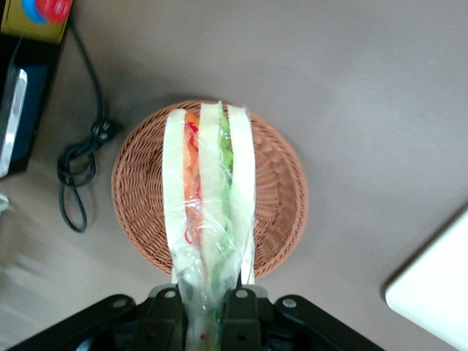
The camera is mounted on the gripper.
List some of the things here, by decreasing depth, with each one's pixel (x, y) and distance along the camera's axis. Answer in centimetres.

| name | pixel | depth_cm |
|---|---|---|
| black power cord | [76, 168] | 47.7 |
| brown wicker basket | [282, 200] | 43.7 |
| yellow box | [14, 21] | 32.9 |

